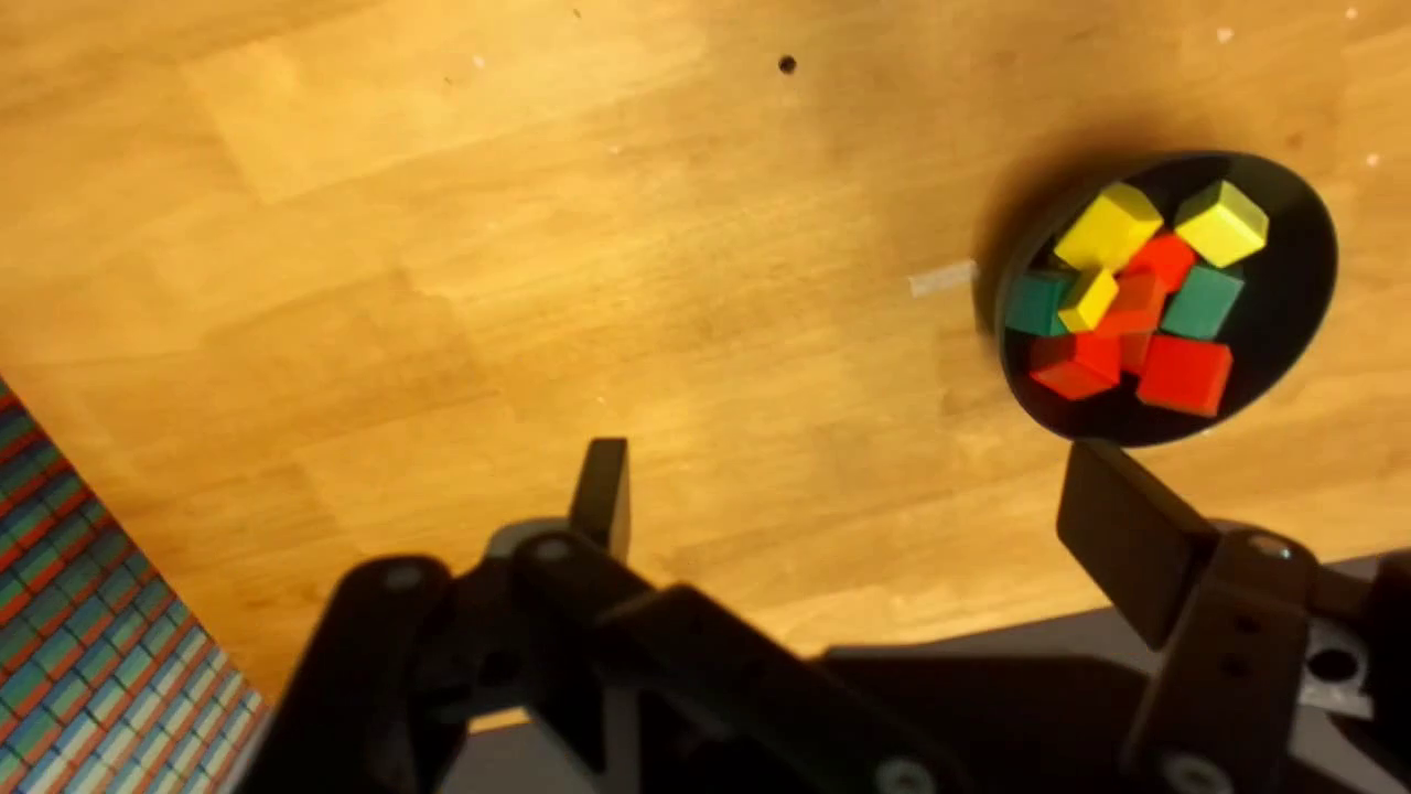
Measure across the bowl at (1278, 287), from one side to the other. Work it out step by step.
True span: about 16.1 cm
Edge pixels: (1123, 172), (1213, 426)
Span in the image = sqrt((1213 - 1123)^2 + (426 - 172)^2) = 269 px
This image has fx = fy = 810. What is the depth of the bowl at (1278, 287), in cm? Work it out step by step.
Distance = focal length * true span / span in the image = 810 * 16.1 / 269 = 48.5 cm
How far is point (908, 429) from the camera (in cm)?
53.7
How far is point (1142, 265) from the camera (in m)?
0.457
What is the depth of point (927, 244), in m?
0.472
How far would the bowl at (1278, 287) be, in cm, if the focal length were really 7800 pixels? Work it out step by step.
Distance = focal length * true span / span in the image = 7800 * 16.1 / 269 = 466.8 cm
